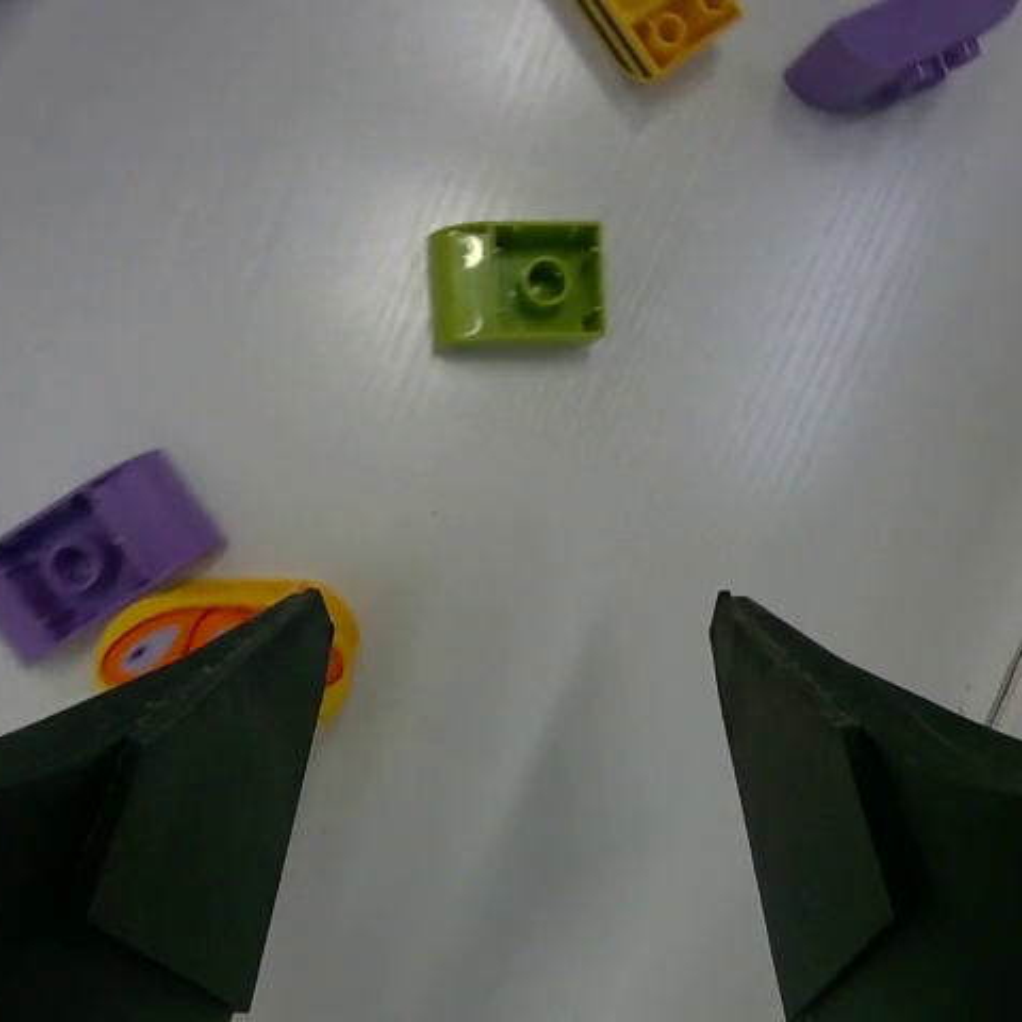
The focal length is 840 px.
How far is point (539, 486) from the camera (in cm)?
25.2
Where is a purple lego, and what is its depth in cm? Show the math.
Position in the image: (128, 531)
Edge pixels: (57, 503), (121, 607)
Size in pixels = sqrt((121 - 57)^2 + (607 - 503)^2) = 122 px
True size: about 3.1 cm
Depth = focal length * true size / size in pixels = 840 * 3.1 / 122 = 21.3 cm
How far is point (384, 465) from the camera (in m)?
0.245
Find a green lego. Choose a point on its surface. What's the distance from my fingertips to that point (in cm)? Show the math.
Where the fingertips would meet: at (517, 616), depth: about 14.9 cm
Green lego: at (512, 286), depth: about 23.2 cm
Forward = object depth - fingertip depth = 23.2 - 14.9 = 8.3 cm
Right of the fingertips: about -0.5 cm
Down from the fingertips: about -8.1 cm
Distance = sqrt(forward^2 + right^2 + down^2) = sqrt(8.3^2 + (-0.5)^2 + (-8.1)^2) = 11.6 cm
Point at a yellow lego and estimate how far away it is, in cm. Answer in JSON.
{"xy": [654, 37], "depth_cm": 22.8}
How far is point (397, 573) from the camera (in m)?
0.247
